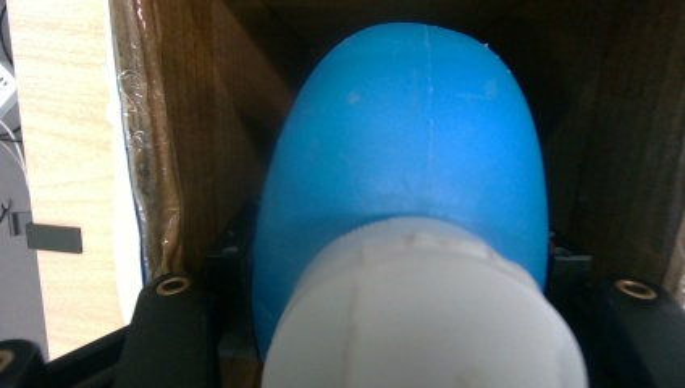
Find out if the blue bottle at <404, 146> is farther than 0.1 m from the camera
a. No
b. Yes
a.
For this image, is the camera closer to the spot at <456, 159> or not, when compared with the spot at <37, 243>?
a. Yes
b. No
a.
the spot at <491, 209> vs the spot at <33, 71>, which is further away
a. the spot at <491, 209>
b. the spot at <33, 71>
b.
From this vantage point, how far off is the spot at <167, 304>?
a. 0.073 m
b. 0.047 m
a.
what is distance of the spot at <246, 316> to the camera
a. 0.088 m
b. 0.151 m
a.
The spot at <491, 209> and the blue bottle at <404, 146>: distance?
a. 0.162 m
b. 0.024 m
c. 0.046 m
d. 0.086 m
b.
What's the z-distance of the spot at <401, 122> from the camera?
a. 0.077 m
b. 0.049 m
a.
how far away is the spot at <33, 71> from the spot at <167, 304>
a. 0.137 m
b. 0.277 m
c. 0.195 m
b.
